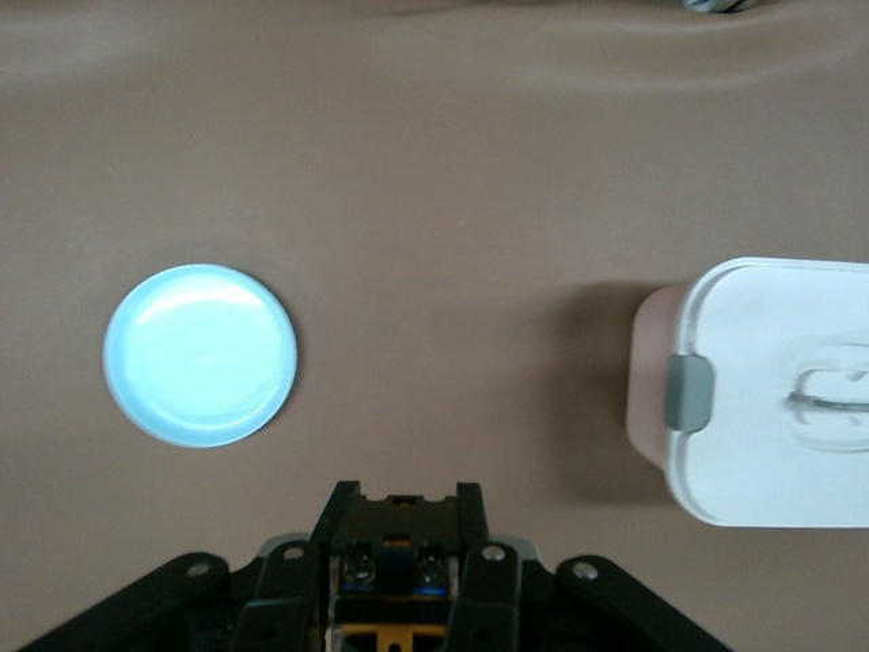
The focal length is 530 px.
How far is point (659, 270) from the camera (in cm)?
59.5
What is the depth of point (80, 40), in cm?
51.6
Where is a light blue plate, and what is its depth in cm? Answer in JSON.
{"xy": [200, 353], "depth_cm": 54.0}
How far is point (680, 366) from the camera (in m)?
0.442
